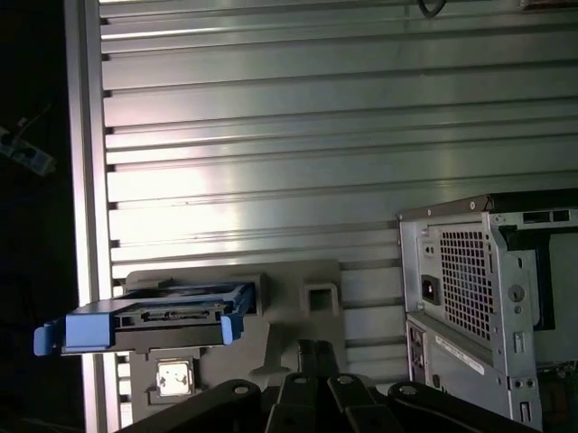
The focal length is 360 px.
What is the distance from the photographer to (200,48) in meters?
0.378

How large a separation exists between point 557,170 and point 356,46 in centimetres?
25.2

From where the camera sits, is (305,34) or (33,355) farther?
(33,355)

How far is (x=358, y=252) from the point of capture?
0.371 metres

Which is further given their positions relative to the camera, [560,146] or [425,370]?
[560,146]

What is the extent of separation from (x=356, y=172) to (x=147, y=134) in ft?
0.731

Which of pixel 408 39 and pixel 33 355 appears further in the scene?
pixel 33 355

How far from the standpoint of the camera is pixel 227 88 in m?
0.376

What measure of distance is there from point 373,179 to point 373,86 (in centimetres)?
9.9

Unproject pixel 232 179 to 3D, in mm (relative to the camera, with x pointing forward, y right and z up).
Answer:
(373, -59, 44)

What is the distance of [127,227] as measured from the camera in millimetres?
370

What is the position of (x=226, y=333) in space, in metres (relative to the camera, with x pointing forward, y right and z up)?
(0.204, -0.036, -0.064)

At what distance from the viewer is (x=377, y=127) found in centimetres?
37.6

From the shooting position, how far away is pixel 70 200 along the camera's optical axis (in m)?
1.193

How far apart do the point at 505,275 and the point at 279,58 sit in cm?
30.2

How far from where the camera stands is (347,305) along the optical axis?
36.8 centimetres

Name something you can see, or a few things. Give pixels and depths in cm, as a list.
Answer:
- disk (168, 318): 21.6 cm
- holder (297, 293): 36.3 cm

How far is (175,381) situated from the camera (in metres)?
0.345
